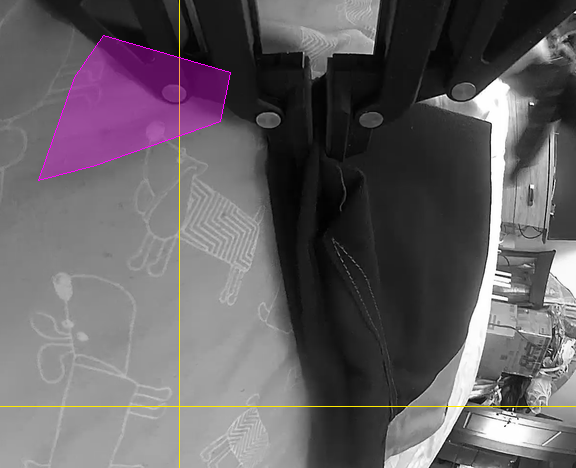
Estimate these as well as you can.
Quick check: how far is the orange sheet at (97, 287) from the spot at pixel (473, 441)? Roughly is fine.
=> The direct distance between the orange sheet at (97, 287) and the spot at pixel (473, 441) works out to 313 cm.
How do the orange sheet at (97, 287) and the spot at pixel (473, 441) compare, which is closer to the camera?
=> Checking the orange sheet at (97, 287) against the spot at pixel (473, 441), the one with less depth is the orange sheet at (97, 287).
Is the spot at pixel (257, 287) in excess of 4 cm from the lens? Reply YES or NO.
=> YES
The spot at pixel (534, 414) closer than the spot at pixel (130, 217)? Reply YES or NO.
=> NO
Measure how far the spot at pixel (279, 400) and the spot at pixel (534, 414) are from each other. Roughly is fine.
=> The real-world distance between the spot at pixel (279, 400) and the spot at pixel (534, 414) is approximately 253 cm.
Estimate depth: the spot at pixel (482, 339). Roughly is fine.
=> The scene depth at the spot at pixel (482, 339) is 86 cm.
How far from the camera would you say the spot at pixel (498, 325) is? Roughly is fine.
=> The spot at pixel (498, 325) sits 142 cm from the camera.
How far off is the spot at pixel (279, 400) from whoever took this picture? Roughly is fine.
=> The scene depth at the spot at pixel (279, 400) is 10 cm.
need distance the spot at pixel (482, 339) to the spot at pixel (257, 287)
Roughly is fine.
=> As the crow flies, the spot at pixel (482, 339) to the spot at pixel (257, 287) is 111 cm.
